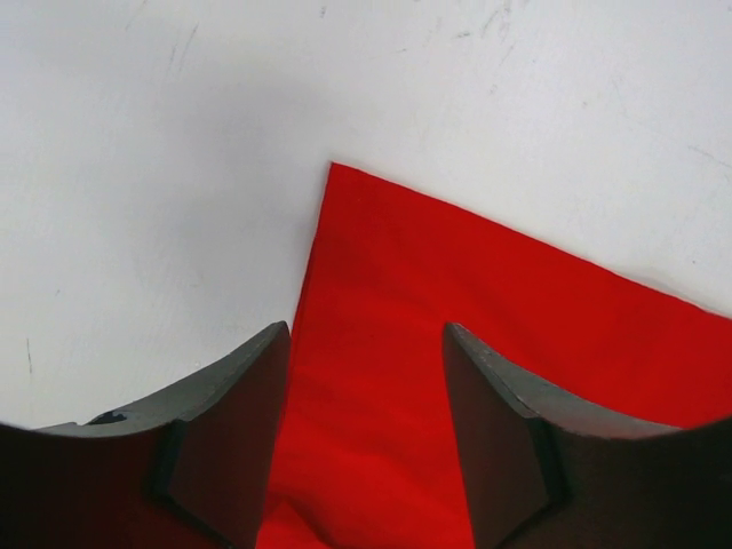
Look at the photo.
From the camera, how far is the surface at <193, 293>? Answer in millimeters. Approx. 221 millimeters.
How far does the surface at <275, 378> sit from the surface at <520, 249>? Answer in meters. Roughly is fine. Approx. 0.16 meters.
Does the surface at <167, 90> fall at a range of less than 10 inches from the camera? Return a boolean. True
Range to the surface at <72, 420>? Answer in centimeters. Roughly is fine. Approx. 22 centimeters.
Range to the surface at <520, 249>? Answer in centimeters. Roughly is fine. Approx. 24 centimeters.
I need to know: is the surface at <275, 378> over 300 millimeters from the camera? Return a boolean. False
